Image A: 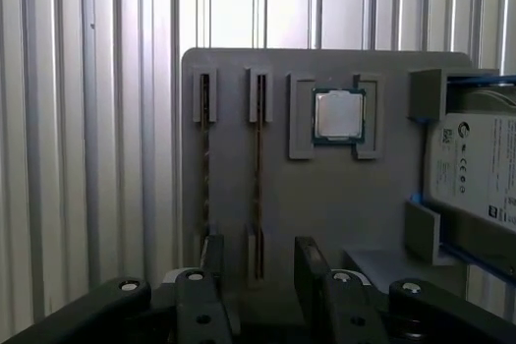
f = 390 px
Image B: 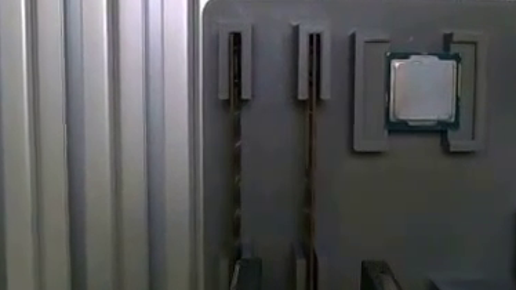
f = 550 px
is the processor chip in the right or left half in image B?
right

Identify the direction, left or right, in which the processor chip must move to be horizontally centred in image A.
left

